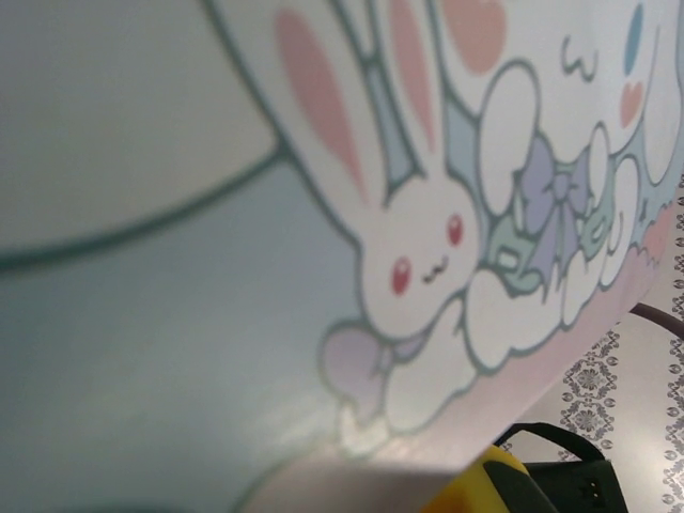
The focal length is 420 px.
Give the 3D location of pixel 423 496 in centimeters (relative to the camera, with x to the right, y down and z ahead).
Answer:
(1.3, 3.3, 5.9)

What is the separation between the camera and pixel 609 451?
594 millimetres

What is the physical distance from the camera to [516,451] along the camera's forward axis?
60.5 centimetres

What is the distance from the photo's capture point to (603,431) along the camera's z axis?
0.599 metres

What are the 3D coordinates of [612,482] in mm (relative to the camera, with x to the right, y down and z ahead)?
(130, 104, 195)

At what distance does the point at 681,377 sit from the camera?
583mm

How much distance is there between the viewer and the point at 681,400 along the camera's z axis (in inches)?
22.88

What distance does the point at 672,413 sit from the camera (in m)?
0.583

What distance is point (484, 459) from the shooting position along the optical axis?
0.064 metres

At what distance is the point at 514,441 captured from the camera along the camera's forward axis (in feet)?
1.988

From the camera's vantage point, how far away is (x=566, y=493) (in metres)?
0.192

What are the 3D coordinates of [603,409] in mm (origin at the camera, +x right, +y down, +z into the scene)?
(388, 216, 601)
